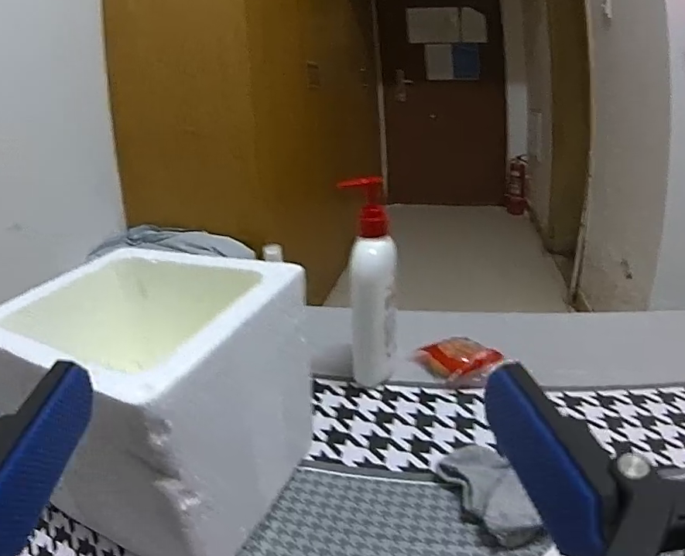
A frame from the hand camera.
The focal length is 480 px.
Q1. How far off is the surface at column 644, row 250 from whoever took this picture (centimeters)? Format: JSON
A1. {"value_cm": 129.5}

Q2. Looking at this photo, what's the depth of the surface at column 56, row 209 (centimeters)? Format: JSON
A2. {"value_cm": 132.2}

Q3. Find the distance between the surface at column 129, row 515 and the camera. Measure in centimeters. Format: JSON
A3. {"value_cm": 23.6}

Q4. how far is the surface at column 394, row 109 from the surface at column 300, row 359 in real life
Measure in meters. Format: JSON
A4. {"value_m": 3.683}

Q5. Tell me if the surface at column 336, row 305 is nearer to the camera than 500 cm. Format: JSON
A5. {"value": true}

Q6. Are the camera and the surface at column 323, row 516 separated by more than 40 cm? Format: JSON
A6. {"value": false}

